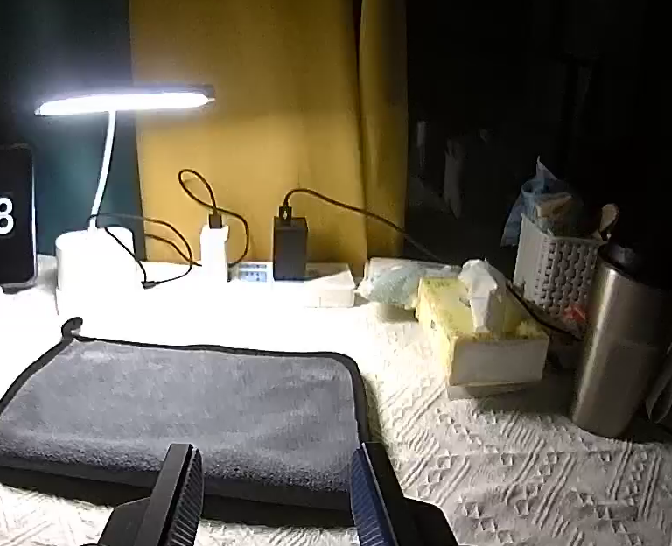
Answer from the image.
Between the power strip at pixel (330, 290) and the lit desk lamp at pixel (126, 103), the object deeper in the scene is the power strip.
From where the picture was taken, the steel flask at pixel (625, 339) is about 15.5 inches away.
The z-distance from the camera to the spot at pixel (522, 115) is 25.1 inches.
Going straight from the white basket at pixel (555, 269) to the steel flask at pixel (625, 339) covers 7.6 inches.
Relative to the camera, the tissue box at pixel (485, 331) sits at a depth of 17.4 inches.
